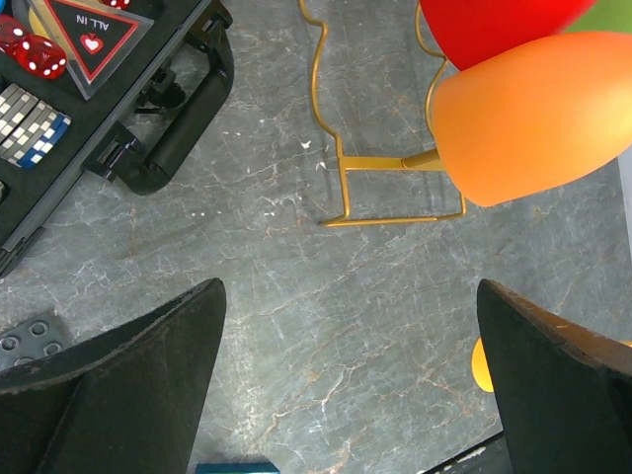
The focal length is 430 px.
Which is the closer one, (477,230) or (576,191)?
(477,230)

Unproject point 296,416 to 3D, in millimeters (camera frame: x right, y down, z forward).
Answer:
(-16, 160, 383)

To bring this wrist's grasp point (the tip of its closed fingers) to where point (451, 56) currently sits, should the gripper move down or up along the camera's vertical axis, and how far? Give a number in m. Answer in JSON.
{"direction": "up", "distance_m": 0.125}

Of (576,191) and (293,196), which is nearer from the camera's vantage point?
(293,196)

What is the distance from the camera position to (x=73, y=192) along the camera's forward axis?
1.053 ft

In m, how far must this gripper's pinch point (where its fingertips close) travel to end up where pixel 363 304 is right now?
0.282

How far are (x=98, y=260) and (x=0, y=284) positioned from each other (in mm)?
57

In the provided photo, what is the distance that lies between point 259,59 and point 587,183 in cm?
54.2

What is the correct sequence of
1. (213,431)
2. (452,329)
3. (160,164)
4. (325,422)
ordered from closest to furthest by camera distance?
(160,164)
(213,431)
(325,422)
(452,329)

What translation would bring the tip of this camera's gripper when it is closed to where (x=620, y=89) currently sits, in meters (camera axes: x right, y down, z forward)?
(0.123, -0.085, 0.029)

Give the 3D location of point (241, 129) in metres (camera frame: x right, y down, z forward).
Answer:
(-0.064, -0.094, 0.382)

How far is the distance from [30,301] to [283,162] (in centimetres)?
21.8

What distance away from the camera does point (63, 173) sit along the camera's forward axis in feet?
0.871

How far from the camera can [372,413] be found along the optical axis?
419 millimetres

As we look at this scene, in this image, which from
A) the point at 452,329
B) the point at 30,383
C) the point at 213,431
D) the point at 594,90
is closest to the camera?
the point at 30,383

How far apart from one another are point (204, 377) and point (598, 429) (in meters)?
0.104

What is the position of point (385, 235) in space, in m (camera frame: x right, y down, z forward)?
(0.074, -0.002, 0.443)

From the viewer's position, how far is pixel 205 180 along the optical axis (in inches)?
14.34

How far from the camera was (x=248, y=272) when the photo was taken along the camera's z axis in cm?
37.4

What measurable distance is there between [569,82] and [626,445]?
174 millimetres

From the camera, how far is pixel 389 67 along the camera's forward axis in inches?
18.29

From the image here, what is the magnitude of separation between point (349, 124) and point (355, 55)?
0.076 m

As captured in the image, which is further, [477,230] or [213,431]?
[477,230]

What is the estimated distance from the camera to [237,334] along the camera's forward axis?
0.365m

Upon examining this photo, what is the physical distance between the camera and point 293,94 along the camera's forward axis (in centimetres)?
40.8

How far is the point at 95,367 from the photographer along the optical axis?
0.081m

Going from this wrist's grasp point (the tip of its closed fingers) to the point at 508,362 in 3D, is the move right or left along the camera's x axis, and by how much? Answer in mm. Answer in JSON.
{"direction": "right", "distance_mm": 40}
